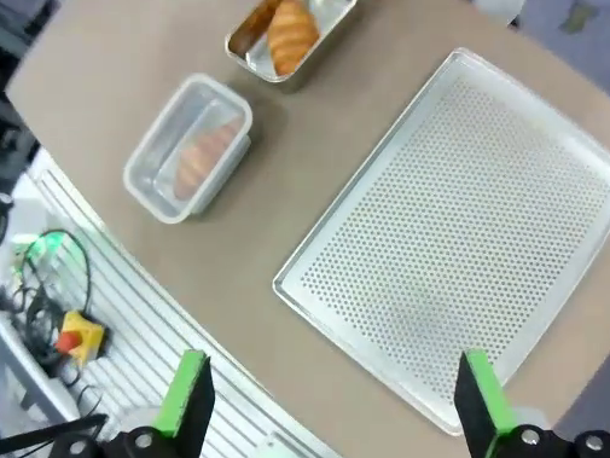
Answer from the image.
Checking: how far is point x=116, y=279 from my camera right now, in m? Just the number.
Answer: 0.803
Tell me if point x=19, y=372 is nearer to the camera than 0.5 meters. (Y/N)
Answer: N.
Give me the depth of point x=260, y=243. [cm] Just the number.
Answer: 58.3
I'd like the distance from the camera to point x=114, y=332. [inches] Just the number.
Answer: 31.1
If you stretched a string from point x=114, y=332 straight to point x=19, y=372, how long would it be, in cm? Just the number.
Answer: 27.3
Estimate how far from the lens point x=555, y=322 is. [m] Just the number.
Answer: 0.465
